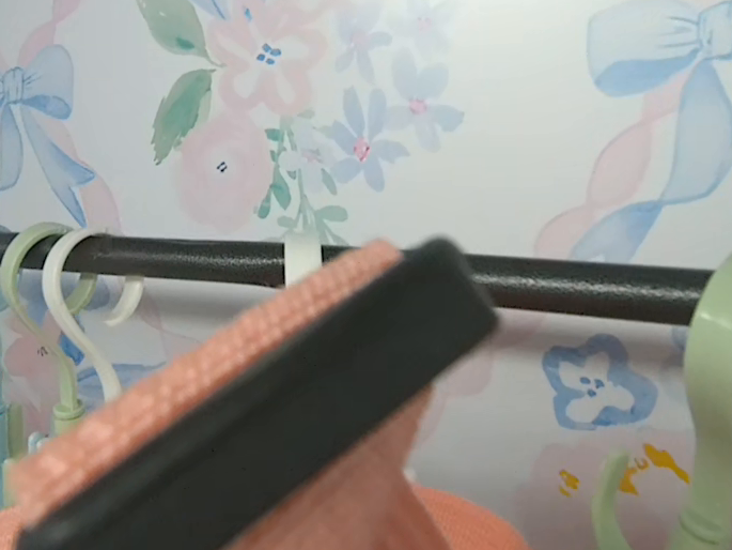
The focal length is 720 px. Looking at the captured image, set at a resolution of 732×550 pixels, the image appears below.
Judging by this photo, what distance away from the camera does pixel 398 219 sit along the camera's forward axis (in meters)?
0.511

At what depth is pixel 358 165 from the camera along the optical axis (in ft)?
1.685

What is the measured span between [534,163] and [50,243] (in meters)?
0.301

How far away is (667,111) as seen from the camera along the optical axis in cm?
43.8

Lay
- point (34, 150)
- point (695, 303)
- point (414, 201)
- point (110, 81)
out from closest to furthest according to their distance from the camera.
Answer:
point (695, 303), point (414, 201), point (110, 81), point (34, 150)

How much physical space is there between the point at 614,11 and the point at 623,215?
11.5cm

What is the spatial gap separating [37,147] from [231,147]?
0.667 feet

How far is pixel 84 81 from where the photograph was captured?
0.581 metres

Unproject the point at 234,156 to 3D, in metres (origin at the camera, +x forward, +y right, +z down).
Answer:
(0.547, -0.106, -0.088)

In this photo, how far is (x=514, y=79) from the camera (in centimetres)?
46.5

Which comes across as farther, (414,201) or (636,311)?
(414,201)

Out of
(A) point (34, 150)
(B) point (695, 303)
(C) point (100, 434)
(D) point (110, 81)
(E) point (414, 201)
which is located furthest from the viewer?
(A) point (34, 150)

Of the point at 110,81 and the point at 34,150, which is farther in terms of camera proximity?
the point at 34,150

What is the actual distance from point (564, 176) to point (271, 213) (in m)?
0.212

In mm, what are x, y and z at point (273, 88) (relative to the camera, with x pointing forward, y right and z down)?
(525, -73, -133)

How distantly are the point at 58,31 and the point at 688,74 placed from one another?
1.596 ft

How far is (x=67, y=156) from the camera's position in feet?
1.979

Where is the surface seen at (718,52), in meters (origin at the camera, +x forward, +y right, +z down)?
(0.422, 0.195, -0.120)

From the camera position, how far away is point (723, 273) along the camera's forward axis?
0.222 metres

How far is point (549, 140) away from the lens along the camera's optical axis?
1.525 feet

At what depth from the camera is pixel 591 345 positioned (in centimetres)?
48.0

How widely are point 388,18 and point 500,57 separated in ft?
0.265
